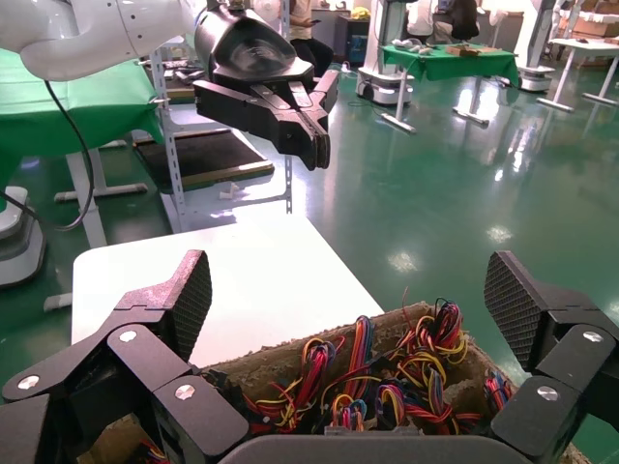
**Question:** The white tabletop at <227, 270> or the spot at pixel <215, 162>, which one's closer?
**Answer:** the white tabletop at <227, 270>

**Question:** In three-dimensional space, how far apart are the spot at pixel <574, 25> and the spot at pixel <452, 306>?
**Answer:** about 4.94 m

**Question:** Between the spot at pixel <34, 385> and the spot at pixel <446, 168>, what's the distance?
**Answer:** about 2.90 m

